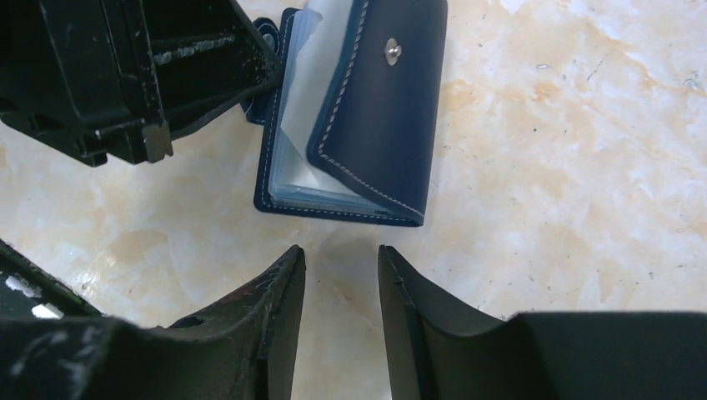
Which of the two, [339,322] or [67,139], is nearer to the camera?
[67,139]

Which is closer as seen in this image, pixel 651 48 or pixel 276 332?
pixel 276 332

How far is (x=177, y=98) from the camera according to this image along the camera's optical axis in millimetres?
116

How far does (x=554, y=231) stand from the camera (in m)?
0.175

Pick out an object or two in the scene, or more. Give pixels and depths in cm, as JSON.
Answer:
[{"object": "small navy-blue folding card holder", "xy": [383, 108], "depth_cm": 13.2}]

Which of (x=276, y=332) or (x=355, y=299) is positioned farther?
(x=355, y=299)

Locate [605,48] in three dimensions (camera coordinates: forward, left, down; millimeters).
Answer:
(196, -139, -85)

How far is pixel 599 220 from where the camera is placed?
0.584 ft

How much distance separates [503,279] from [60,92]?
0.173 metres

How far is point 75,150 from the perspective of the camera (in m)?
0.090

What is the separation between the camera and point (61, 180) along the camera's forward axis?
0.161m

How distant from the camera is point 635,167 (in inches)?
7.28

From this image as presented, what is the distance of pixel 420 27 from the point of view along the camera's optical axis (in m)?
0.140

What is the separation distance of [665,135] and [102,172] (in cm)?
28.4

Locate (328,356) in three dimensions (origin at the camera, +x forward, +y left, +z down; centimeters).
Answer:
(15.7, 1.1, 6.7)

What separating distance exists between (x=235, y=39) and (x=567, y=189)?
6.60 inches

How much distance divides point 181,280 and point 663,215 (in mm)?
236

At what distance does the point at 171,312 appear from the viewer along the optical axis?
155mm
